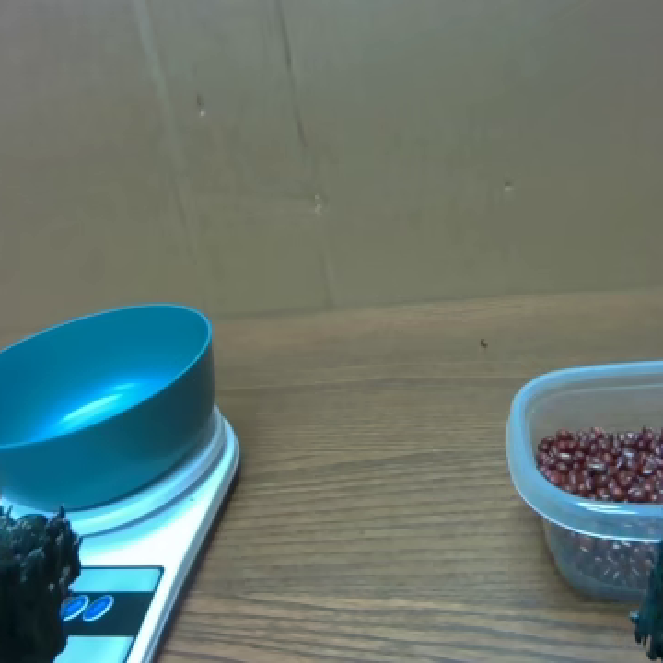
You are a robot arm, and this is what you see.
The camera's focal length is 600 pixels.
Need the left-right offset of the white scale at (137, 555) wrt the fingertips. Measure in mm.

129 millimeters to the left.

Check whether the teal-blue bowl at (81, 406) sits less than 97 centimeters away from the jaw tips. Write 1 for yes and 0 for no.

1

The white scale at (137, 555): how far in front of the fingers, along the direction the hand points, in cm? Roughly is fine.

Approximately 17 centimeters.

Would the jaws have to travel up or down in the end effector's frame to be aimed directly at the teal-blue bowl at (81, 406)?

Down.

